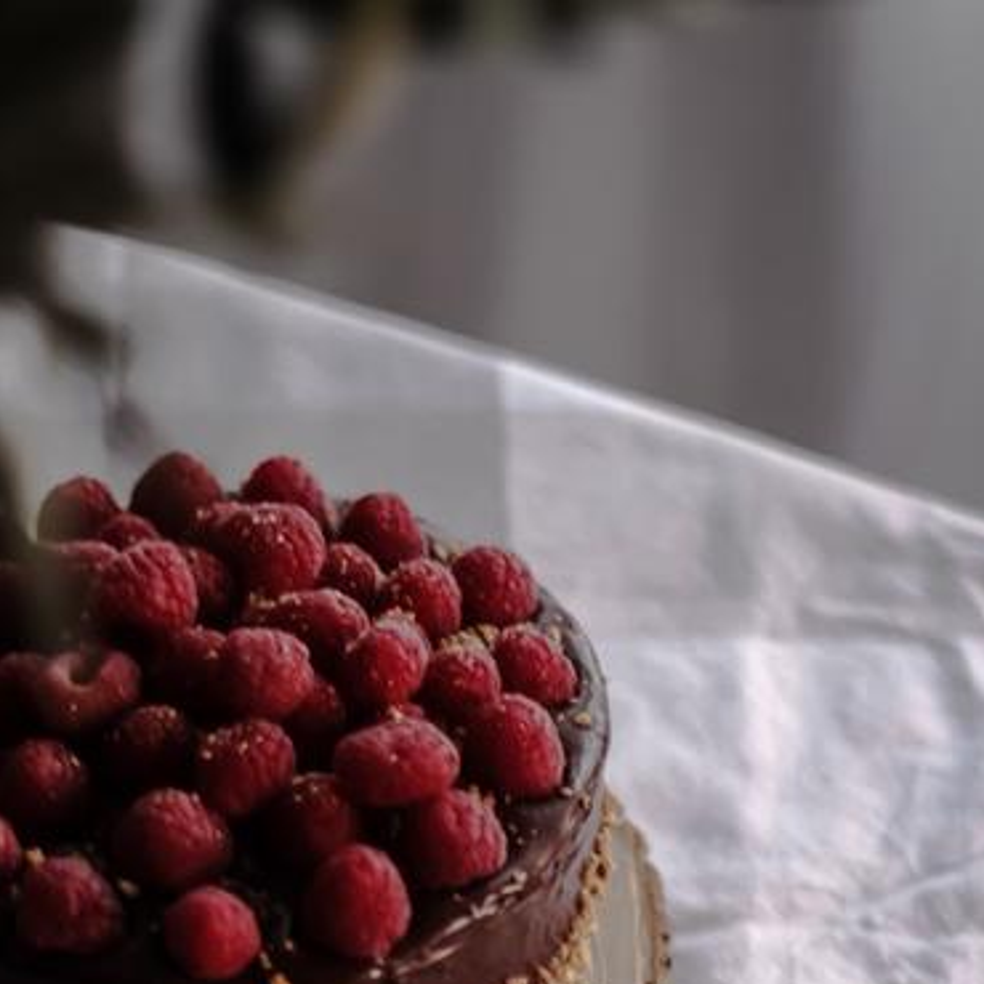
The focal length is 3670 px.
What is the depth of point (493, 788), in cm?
74.4
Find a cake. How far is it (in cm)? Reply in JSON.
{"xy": [224, 815], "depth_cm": 72.2}
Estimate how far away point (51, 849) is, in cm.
72.7
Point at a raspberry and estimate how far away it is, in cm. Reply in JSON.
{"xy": [394, 764], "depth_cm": 71.7}
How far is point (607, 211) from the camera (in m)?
0.937
